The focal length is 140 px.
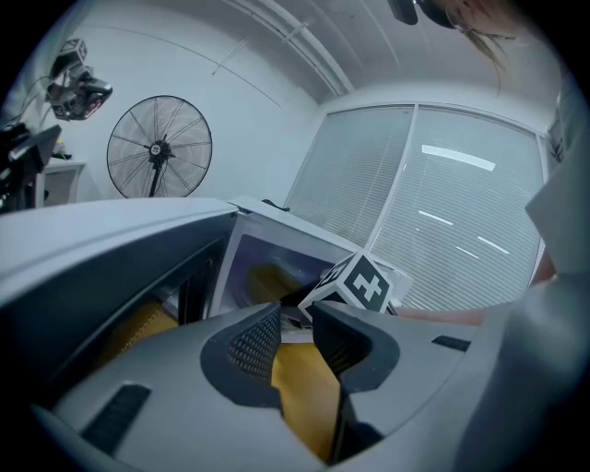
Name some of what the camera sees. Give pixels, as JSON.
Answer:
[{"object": "pedestal fan", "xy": [159, 148]}]

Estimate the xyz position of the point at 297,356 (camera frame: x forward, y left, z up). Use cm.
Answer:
(24.1, -0.3, -25.9)

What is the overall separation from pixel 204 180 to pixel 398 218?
168.2cm

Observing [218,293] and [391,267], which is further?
[391,267]

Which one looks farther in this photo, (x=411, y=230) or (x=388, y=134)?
(x=388, y=134)

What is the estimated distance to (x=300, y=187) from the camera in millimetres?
1549

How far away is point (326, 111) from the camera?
1495mm

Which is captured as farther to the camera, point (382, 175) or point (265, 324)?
point (382, 175)

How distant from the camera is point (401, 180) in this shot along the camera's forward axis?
2.664 ft

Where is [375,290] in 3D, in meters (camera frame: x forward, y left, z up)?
(0.129, -0.084, -0.059)

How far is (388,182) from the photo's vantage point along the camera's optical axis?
0.883m

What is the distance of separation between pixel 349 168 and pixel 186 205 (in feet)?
4.397

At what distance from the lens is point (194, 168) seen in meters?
0.848

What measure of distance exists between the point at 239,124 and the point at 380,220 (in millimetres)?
1609

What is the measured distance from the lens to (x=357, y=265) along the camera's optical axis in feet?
0.452

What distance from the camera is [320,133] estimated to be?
1.514 meters

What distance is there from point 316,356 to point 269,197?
154.0cm

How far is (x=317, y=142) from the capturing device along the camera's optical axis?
150.9cm
